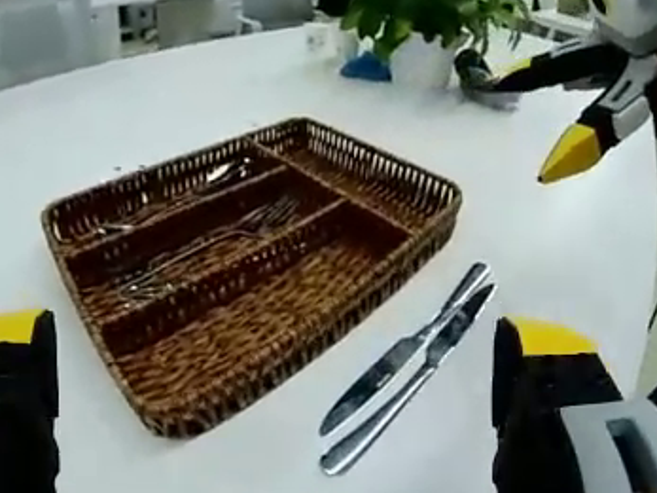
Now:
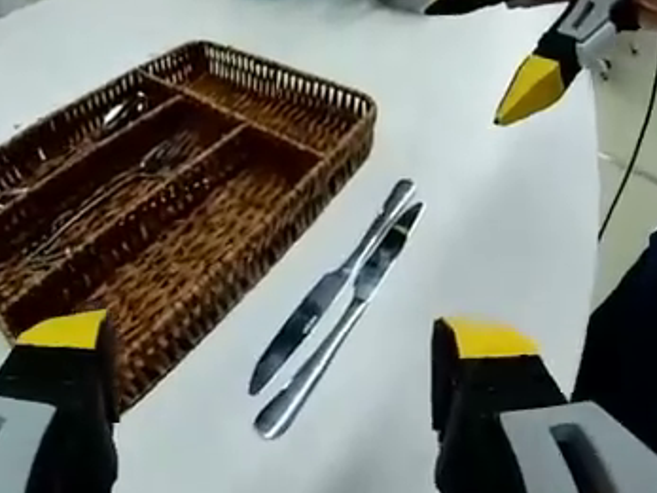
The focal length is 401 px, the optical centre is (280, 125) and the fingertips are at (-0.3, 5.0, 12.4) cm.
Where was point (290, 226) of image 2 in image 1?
[377, 292]
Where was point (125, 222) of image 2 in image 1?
[228, 270]
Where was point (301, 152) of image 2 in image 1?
[394, 228]
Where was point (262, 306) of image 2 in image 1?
[340, 362]
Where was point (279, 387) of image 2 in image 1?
[347, 431]
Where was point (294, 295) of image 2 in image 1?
[371, 355]
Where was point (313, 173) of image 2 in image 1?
[404, 247]
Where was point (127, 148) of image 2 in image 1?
[230, 206]
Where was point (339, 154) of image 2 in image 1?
[426, 234]
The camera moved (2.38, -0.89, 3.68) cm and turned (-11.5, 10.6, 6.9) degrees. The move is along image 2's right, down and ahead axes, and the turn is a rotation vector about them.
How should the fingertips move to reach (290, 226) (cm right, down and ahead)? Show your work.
Match in image 1: (377, 292)
Lens distortion: too large to triangulate
Estimated depth ≈ 28.1 cm
Right of the camera ≈ 0.8 cm
Down from the camera ≈ 7.3 cm
Offset = (right, down, depth) - fingertips = (0.8, 7.3, 28.1) - (-0.3, 5.0, 12.4) = (1.1, 2.3, 15.7) cm
Between the fingers? no
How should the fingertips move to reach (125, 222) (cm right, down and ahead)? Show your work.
Match in image 1: (228, 270)
Lens distortion: too large to triangulate
Estimated depth ≈ 26.1 cm
Right of the camera ≈ -10.8 cm
Down from the camera ≈ 6.8 cm
Offset = (right, down, depth) - fingertips = (-10.8, 6.8, 26.1) - (-0.3, 5.0, 12.4) = (-10.5, 1.8, 13.7) cm
Between the fingers? no
